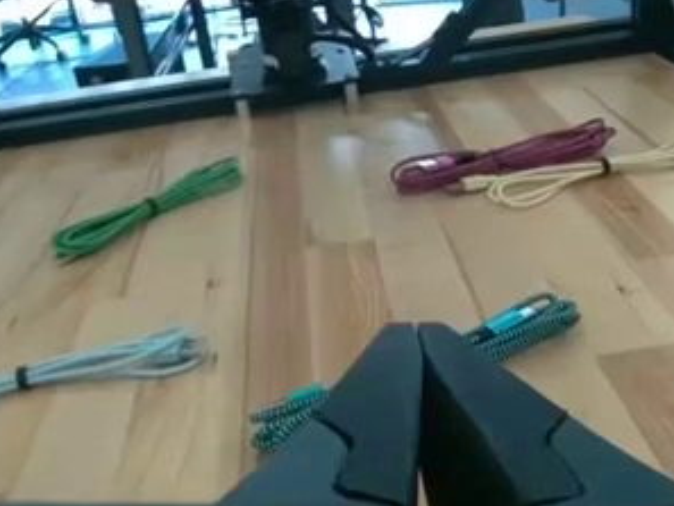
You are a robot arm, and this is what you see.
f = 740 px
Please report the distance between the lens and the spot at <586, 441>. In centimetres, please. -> Roughly 6.9 centimetres from the viewpoint.
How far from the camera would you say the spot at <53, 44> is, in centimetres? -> I'd estimate 422.4 centimetres.
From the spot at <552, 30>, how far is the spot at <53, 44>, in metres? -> Estimated: 4.052 metres.
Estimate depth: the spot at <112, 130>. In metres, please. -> Maybe 0.728 metres.
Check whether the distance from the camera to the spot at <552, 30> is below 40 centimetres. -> no
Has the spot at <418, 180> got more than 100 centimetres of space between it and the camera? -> no
